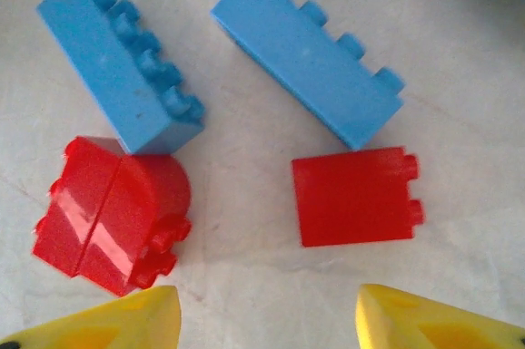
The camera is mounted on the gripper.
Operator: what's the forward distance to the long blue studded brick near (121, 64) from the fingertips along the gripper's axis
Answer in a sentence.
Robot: Along where the gripper points, the separation between its tips and the long blue studded brick near (121, 64) is 5.4 cm.
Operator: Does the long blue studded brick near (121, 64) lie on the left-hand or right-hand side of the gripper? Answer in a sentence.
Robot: With the gripper as reference, the long blue studded brick near (121, 64) sits to the left.
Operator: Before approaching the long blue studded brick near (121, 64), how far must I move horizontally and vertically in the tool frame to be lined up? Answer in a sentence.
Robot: It's 4.9 cm to the left and 5.2 cm up in the gripper's frame.
